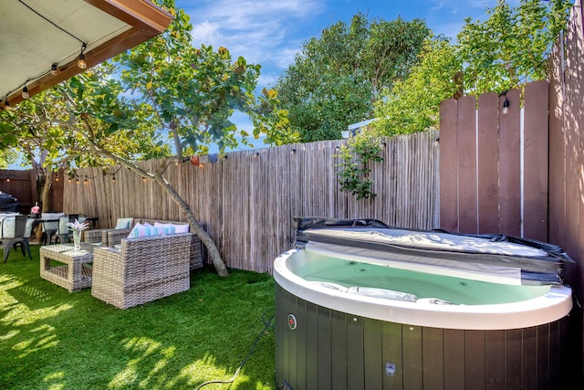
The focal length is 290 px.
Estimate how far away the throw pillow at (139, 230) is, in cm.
405.1
